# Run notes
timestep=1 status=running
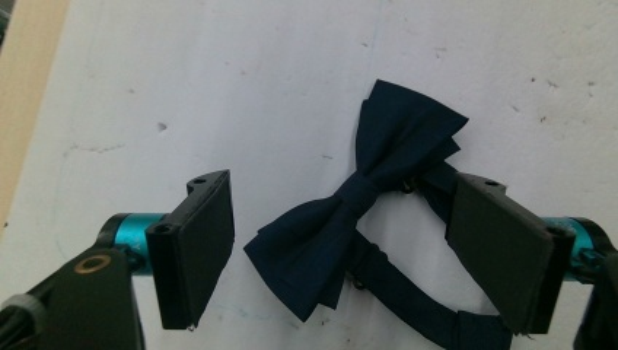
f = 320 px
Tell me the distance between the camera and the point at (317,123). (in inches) 6.7 inches
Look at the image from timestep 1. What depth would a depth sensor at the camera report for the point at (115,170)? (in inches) 7.5 inches
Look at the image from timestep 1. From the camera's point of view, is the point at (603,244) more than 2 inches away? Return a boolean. true
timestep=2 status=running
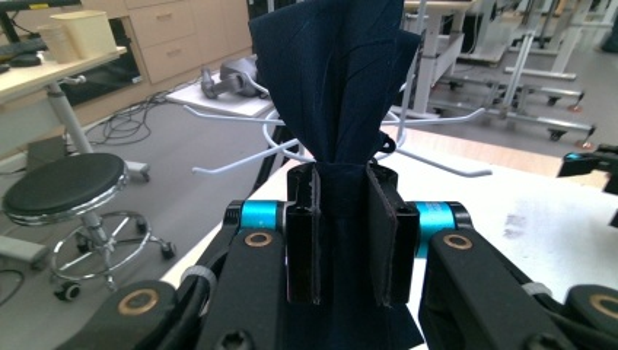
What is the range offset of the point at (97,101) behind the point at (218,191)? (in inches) 27.6 inches
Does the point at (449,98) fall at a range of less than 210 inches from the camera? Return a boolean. true
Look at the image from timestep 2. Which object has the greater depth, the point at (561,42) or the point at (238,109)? the point at (561,42)
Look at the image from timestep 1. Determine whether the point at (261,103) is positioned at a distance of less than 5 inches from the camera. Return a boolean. false
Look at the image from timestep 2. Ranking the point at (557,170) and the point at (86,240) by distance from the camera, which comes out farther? the point at (86,240)
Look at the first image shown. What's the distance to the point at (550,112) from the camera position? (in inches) 5.9 inches
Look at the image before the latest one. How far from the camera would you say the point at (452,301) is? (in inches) 5.9 inches
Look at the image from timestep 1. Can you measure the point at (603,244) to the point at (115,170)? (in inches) 8.6 inches
